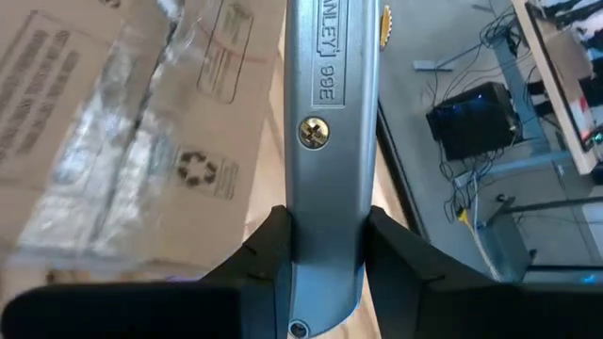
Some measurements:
> Give me the in-plane correction for aiming the gripper at the grey utility knife at (x=324, y=112). [inches] Count right and down as positive.
[-0.1, -1.5]
> What distance separates the grey utility knife at (x=324, y=112) from the camera? [inches]
3.6
